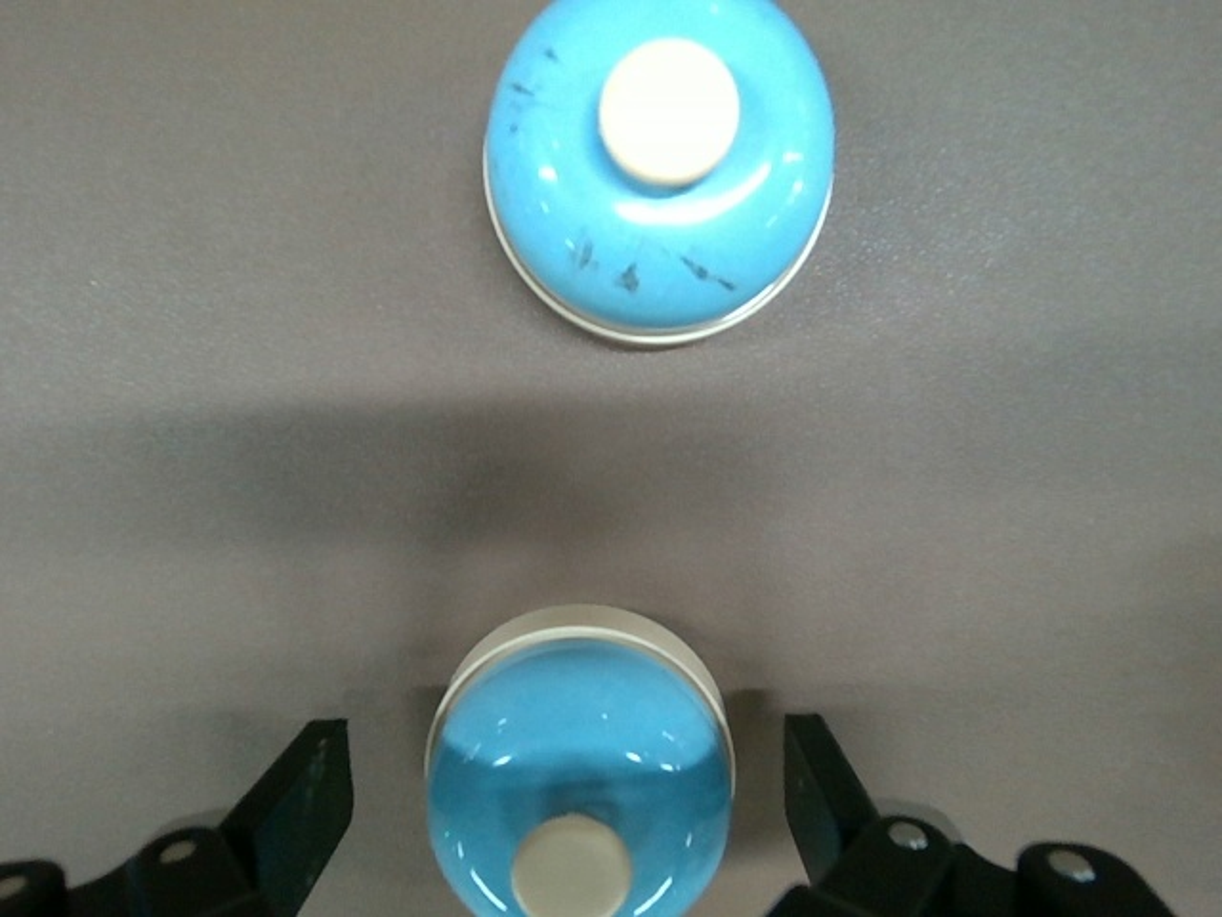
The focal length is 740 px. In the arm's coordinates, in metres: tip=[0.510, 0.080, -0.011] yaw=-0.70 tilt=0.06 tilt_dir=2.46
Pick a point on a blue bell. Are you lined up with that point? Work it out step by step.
Blue bell: pixel (577, 767)
Where the gripper would land: (566, 730)
Error right in the image ≈ 0.007 m
Error up in the image ≈ 0.014 m, after correcting for the viewing angle (in raw pixels, the point is below the landing spot)
Image right, in the arm's axes = (cos(yaw), sin(yaw)) = (cos(-0.70), sin(-0.70)) = (0.765, -0.644)
Image up, in the arm's axes = (-sin(yaw), cos(yaw)) = (0.644, 0.765)
Move = error right × image right + error up × image up = 0.007 × (0.765, -0.644) + 0.014 × (0.644, 0.765) = (0.014, 0.006) m
Target = tip + move = (0.510, 0.080) + (0.014, 0.006) = (0.524, 0.086) m
Distance to move = √(0.014² + 0.006²) = 0.015 m
Lined up (within 0.02 m)? 0.015 < 0.02, so yes
